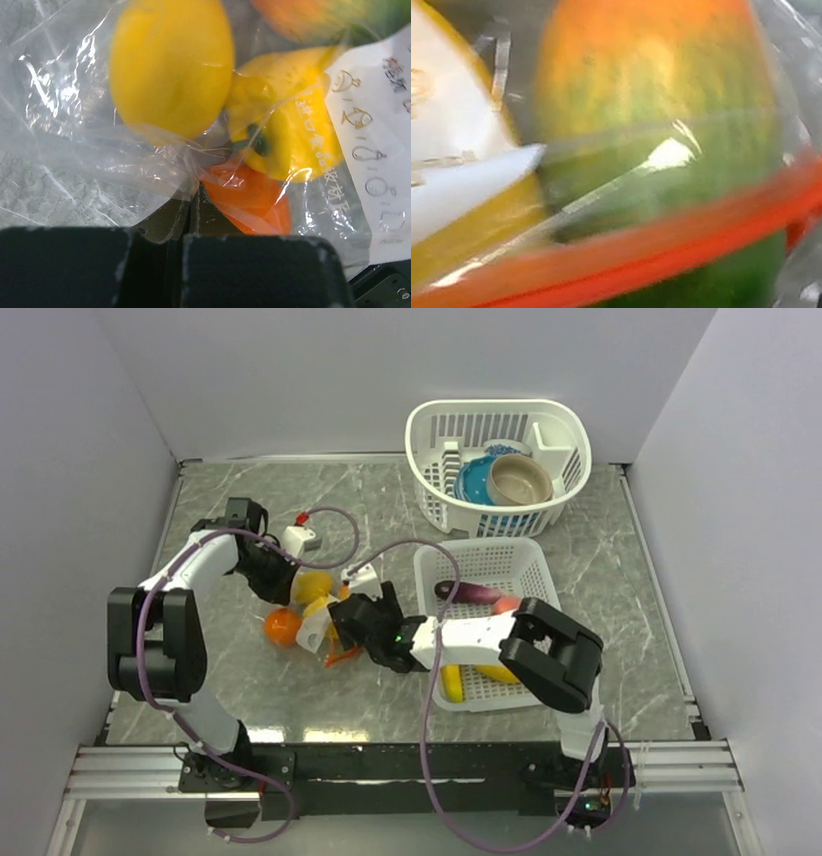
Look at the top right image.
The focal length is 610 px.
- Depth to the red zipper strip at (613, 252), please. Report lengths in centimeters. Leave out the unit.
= 11.6
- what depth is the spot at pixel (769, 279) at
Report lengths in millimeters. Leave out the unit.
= 159
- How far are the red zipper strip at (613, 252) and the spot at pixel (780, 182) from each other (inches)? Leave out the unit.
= 2.4
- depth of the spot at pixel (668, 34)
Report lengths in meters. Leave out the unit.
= 0.150
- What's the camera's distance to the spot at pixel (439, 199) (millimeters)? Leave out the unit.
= 112
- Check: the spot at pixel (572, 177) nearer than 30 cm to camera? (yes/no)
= Yes
